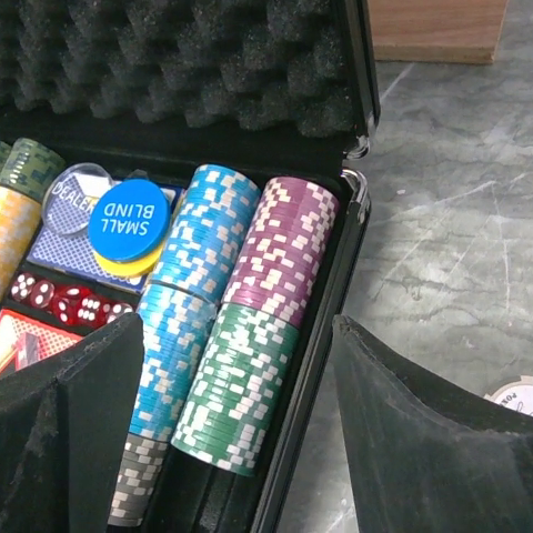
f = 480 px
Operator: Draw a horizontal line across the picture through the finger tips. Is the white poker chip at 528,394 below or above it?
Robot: below
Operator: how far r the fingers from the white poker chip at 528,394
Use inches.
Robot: 5.6 in
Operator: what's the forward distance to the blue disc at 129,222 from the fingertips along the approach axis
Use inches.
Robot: 4.2 in
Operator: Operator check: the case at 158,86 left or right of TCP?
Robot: left
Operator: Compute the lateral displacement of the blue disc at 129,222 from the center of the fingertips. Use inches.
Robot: 2.5 in left
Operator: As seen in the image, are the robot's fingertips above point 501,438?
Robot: yes
